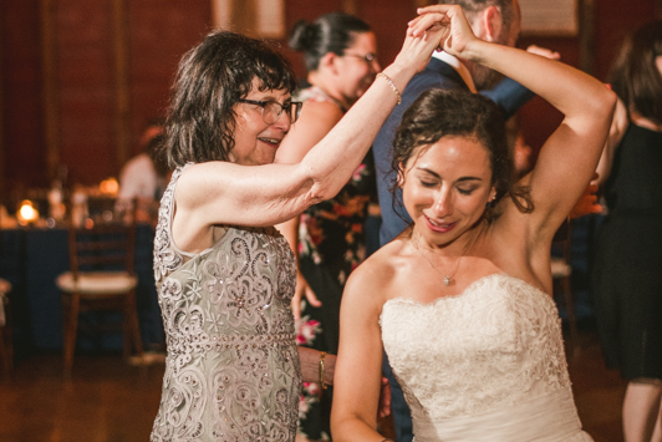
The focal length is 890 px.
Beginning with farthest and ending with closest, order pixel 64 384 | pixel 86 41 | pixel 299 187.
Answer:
1. pixel 86 41
2. pixel 64 384
3. pixel 299 187

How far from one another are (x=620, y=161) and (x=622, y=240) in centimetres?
27

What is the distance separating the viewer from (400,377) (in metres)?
1.63

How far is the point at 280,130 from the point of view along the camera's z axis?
163 cm

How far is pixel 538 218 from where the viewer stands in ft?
5.61

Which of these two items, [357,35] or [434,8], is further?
[357,35]

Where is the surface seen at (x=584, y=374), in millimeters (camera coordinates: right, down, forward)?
(1404, 850, 5062)

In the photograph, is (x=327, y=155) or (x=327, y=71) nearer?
(x=327, y=155)

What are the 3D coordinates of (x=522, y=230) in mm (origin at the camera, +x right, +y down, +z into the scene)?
(360, 18, 1703)

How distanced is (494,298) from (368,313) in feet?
0.74

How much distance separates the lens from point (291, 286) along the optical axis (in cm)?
165

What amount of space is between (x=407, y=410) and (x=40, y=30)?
7.46m

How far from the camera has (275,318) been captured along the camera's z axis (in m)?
1.58

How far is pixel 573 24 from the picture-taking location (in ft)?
29.1

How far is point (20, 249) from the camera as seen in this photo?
5.47 m

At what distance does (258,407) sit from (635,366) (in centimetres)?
178

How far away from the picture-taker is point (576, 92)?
1625mm

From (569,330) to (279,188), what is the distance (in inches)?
190

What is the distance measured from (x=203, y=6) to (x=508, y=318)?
752 centimetres

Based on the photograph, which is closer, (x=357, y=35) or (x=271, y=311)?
(x=271, y=311)

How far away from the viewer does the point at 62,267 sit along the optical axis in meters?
5.50

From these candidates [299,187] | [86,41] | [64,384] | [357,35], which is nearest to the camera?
[299,187]

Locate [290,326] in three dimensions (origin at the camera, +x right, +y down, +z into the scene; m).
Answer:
(-0.07, 0.19, 1.63)
